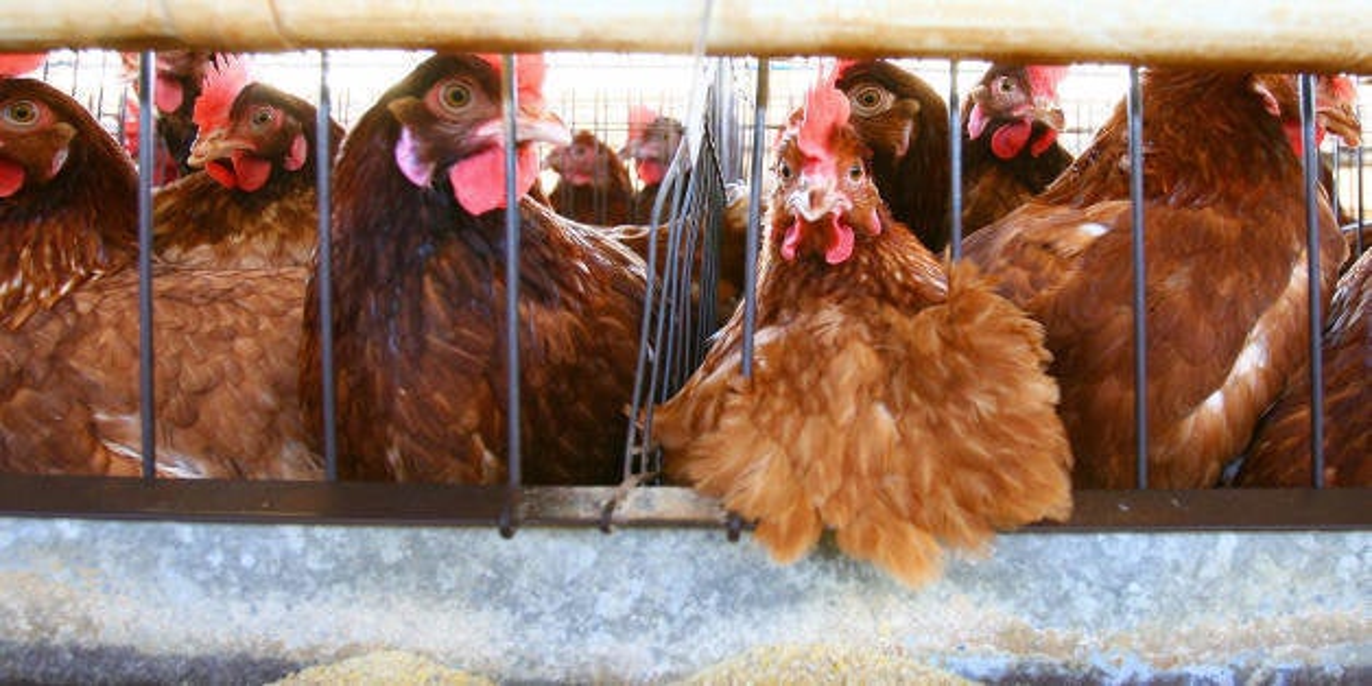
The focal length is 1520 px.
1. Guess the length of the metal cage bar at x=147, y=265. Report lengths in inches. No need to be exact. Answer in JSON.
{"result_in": 10}
